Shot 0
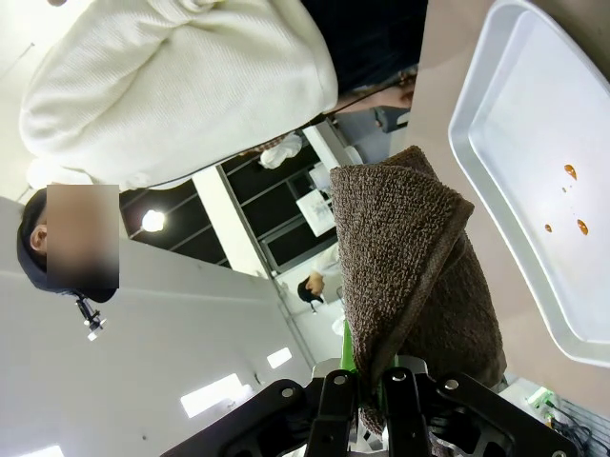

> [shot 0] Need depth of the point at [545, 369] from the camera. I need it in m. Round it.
0.49
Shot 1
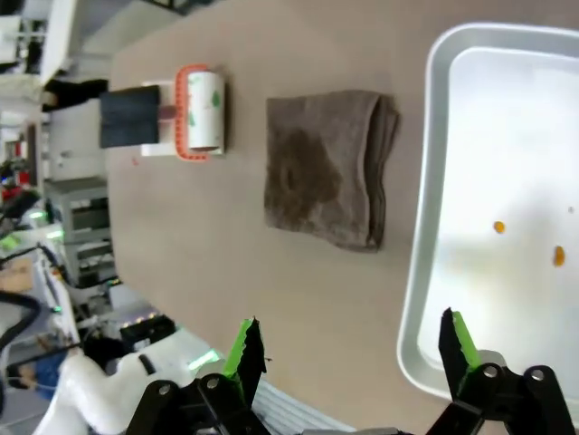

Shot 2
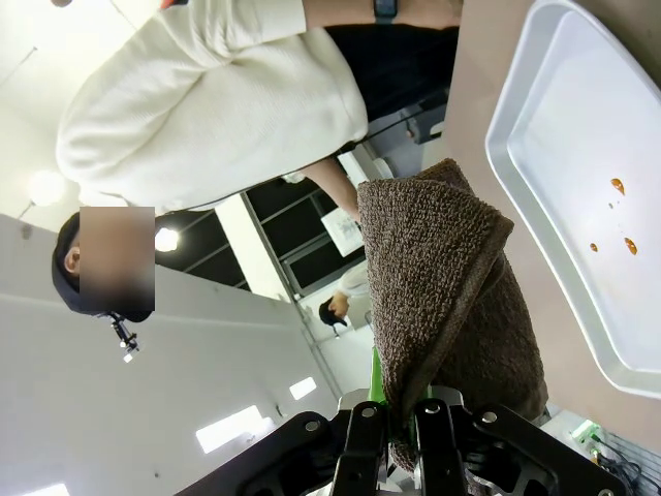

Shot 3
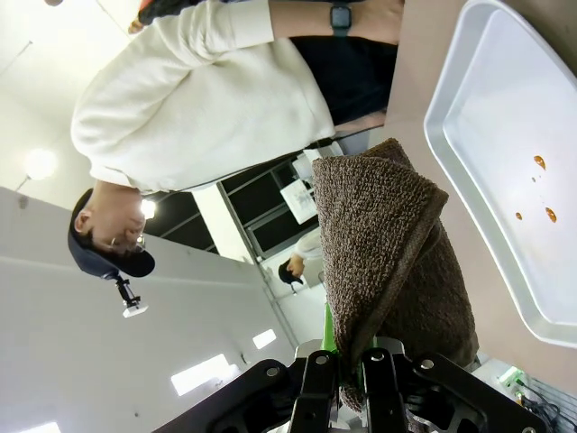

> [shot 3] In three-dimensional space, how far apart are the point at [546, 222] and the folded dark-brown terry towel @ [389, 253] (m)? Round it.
0.30
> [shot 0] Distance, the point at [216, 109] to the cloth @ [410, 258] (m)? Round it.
0.47
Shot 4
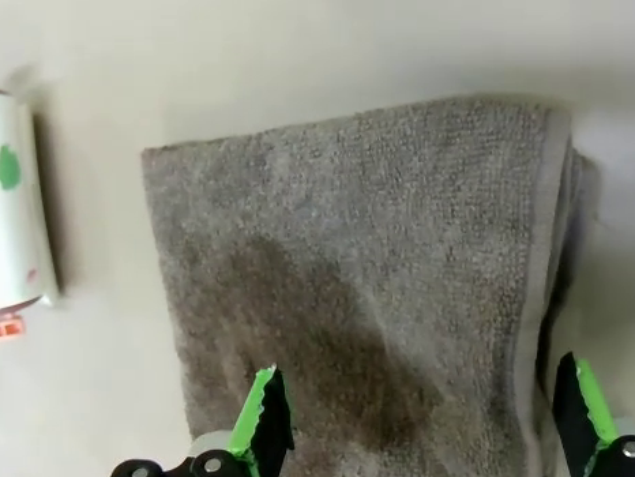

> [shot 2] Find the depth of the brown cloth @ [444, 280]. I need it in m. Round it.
0.11
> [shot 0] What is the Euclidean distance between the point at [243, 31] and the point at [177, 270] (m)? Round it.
3.27
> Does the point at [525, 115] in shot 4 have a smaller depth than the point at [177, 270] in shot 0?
Yes
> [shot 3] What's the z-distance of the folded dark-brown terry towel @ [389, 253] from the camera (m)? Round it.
0.12
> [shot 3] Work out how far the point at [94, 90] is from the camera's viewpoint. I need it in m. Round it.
0.47
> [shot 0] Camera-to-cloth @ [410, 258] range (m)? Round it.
0.12
